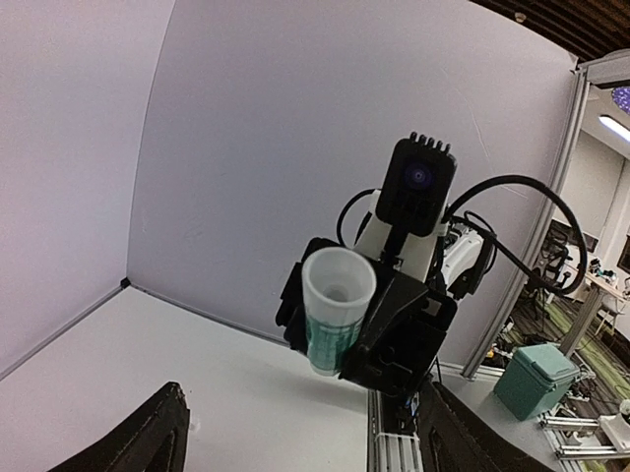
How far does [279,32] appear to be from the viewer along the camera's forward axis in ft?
2.22

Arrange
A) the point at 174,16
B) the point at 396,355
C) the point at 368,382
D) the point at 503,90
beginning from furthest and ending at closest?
the point at 174,16 → the point at 503,90 → the point at 396,355 → the point at 368,382

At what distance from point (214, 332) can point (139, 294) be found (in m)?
0.25

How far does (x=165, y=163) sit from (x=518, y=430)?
3.792 ft

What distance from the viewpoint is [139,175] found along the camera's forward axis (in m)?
0.82

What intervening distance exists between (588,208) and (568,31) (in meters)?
1.62

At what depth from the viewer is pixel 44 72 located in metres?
0.41

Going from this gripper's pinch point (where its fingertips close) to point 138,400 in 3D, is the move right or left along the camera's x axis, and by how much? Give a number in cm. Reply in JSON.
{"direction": "left", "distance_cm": 31.8}

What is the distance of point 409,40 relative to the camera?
25.41 inches

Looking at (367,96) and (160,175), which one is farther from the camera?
(160,175)

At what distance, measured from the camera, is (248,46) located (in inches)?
27.33

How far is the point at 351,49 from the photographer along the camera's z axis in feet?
2.20

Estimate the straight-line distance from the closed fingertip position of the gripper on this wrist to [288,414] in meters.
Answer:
0.61

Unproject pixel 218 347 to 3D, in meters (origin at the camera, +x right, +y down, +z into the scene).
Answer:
(-0.211, 0.283, 0.755)

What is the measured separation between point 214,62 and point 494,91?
26.23 inches

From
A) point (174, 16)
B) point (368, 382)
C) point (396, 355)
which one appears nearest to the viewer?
point (368, 382)

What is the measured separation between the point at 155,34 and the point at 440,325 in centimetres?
85.4

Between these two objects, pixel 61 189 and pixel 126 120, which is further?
pixel 126 120

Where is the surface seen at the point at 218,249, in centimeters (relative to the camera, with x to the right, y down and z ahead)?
(-22.6, 4.9, 84.4)

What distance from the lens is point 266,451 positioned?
51.0cm

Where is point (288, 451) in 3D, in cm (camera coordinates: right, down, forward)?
(-3.1, 40.8, 52.3)

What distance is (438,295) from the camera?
0.631 feet

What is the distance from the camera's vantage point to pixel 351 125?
28.27 inches

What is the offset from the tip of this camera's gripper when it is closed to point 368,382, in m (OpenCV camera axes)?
(0.033, 0.027, 0.068)

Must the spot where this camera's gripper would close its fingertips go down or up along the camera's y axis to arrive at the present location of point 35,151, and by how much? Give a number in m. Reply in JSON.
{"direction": "up", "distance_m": 0.194}

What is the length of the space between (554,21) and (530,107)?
2580mm
